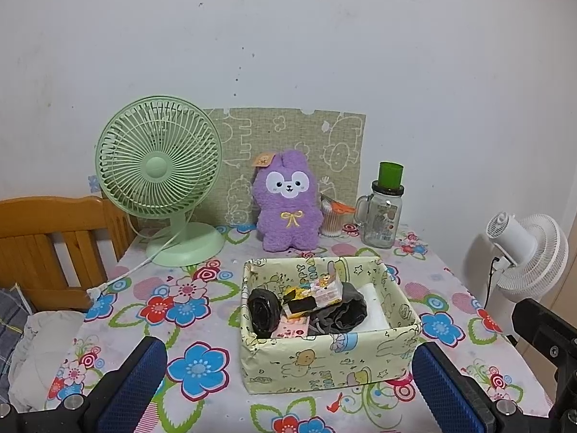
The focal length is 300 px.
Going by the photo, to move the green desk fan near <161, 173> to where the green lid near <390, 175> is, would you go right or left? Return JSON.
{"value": "right"}
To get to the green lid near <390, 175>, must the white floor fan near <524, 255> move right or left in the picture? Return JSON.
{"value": "left"}
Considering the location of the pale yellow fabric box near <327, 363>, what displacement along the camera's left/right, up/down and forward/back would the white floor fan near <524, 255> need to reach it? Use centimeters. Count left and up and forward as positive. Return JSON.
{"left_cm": 63.6, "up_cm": -11.2, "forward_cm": -35.3}
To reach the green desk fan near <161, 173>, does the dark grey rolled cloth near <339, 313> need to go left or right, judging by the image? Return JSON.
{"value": "left"}
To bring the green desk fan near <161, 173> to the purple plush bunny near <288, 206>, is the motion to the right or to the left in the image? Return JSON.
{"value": "right"}
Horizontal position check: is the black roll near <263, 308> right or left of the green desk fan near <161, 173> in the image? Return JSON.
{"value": "right"}
